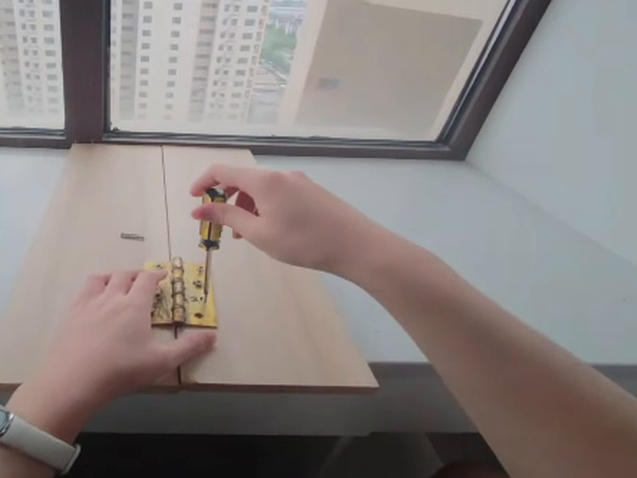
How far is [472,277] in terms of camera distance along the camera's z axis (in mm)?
1072

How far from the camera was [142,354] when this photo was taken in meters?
0.37

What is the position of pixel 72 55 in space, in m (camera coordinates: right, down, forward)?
(-0.373, -0.375, 0.583)

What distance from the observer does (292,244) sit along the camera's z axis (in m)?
0.32

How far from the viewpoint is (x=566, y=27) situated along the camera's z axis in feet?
2.48

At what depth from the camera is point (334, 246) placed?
30.5cm

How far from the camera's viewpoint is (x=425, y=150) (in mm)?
1040

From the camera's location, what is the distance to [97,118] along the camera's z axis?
691 mm

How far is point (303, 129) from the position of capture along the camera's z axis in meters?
1.93

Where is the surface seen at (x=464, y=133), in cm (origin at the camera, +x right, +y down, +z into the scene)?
(27.7, -27.7, 98.5)

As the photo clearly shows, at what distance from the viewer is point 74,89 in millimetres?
633
